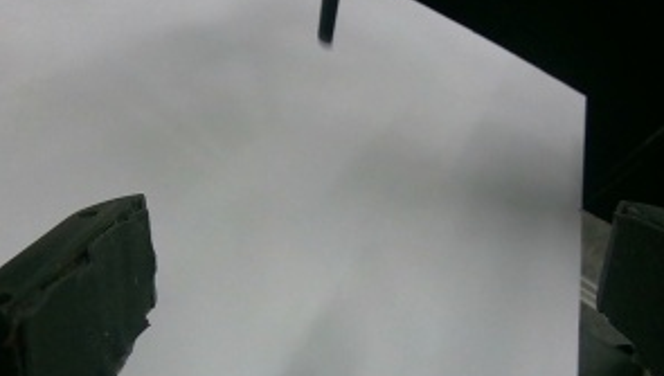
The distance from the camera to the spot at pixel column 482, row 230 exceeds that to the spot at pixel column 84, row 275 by 195 mm.
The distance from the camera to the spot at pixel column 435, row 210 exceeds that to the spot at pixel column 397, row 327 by 65 mm.
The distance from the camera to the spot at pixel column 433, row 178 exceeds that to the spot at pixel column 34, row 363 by 227 mm.
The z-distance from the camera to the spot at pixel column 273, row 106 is 284 mm.
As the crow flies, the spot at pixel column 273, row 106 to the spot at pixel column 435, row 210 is 109 mm.
